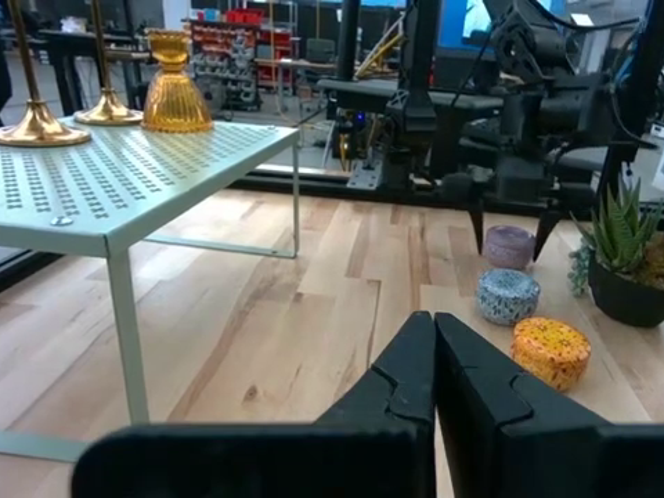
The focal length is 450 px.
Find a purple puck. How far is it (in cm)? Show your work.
Location: (509, 242)
Opposite edges: (484, 244), (532, 249)
Span in pixels = √((532 − 484)² + (249 − 244)²) = 48 px
True span ≈ 6.1 cm
Depth = focal length × true span ÷ span in pixels = 450 × 6.1 ÷ 48 = 57.2 cm
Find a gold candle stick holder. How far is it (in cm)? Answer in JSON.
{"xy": [39, 132], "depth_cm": 37.4}
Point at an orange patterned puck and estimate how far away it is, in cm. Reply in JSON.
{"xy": [549, 346], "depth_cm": 36.3}
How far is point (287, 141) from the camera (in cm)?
46.4
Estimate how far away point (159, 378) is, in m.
0.358
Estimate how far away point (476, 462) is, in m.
0.069
